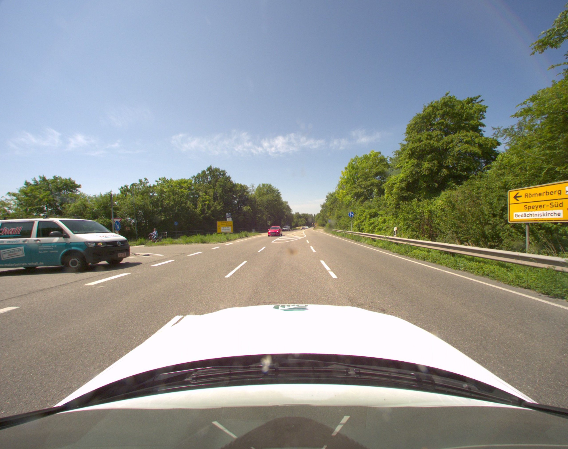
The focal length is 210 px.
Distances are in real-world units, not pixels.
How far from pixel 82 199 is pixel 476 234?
41.2 m

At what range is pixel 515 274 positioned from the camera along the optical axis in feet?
16.8

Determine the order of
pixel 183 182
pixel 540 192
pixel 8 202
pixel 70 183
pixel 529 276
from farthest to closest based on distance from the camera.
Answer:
pixel 183 182 > pixel 70 183 > pixel 8 202 > pixel 540 192 > pixel 529 276

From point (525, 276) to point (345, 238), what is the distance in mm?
17348

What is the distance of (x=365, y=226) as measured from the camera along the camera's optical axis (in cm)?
2292

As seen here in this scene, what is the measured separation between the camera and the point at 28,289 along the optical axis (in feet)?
17.9

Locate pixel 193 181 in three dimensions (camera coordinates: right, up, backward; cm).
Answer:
(-2064, 964, -4912)

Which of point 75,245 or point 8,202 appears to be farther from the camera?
point 8,202

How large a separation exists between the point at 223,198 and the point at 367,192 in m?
35.5

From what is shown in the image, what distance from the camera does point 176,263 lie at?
879 centimetres

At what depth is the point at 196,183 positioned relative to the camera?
47.0 metres

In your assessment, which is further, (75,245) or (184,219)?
(184,219)

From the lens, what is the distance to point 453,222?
1042cm

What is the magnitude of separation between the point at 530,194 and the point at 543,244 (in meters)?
1.77

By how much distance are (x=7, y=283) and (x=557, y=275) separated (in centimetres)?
1347

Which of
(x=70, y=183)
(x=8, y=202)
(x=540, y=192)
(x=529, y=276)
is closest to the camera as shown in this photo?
(x=529, y=276)

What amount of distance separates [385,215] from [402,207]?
8260mm

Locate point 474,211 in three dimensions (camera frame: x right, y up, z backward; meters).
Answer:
(8.00, 0.52, -8.85)

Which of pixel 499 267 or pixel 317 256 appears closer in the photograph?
pixel 499 267

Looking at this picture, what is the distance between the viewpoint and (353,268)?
7.26m

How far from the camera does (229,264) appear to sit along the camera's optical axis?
842cm

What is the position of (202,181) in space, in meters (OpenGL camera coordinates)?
(-18.20, 9.57, -48.27)

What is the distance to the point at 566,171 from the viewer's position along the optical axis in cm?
690
